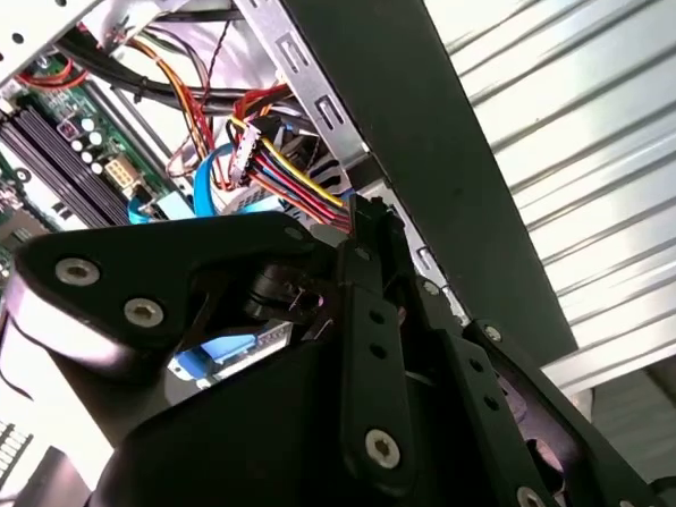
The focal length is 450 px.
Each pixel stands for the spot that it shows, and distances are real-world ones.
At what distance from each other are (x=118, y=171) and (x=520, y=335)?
274mm

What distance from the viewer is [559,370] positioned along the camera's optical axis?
0.45m

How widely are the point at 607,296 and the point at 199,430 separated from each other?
17.16 inches

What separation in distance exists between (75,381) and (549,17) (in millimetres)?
337

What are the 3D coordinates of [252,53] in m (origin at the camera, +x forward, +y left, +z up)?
(0.293, 0.056, 0.130)

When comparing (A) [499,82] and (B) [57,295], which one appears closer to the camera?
(B) [57,295]

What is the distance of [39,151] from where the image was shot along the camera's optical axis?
0.997ft

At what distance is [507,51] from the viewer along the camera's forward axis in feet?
1.00

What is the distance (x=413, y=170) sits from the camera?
0.529 feet

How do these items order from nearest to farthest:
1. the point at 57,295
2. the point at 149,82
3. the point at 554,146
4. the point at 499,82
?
1. the point at 57,295
2. the point at 149,82
3. the point at 499,82
4. the point at 554,146

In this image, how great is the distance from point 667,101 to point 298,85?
1.015ft

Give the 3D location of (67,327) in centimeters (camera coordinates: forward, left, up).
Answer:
(6.5, 4.0, -1.1)

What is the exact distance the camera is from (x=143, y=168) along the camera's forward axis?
319 mm

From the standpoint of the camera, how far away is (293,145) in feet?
0.99

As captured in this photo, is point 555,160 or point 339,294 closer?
point 339,294

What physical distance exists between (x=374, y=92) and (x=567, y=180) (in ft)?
0.88

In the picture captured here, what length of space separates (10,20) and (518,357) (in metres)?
0.18

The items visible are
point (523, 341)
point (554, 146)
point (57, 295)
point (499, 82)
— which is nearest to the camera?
point (57, 295)

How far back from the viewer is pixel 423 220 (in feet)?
0.56

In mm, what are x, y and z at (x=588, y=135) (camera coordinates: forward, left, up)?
(335, -187, 88)

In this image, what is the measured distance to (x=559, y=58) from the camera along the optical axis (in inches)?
12.08

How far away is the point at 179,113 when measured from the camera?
12.17 inches

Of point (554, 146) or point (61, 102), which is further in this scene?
point (554, 146)
